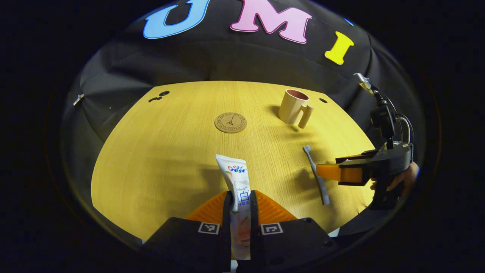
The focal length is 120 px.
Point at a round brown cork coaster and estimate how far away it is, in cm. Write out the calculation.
Location: (230, 123)
Edge pixels: (214, 123), (246, 123)
Apparent size = 246 - 214 = 32 px
Actual size ≈ 9.0 cm
Depth = focal length × actual size / apparent size = 120 × 9.0 / 32 = 33.8 cm
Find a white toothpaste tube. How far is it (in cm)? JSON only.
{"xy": [236, 181], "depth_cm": 12.8}
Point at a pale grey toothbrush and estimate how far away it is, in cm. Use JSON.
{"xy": [323, 192], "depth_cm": 19.5}
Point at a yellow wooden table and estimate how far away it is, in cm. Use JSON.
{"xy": [158, 159], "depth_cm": 22.4}
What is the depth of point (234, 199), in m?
0.109
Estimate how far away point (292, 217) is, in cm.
7.2
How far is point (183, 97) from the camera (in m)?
0.419
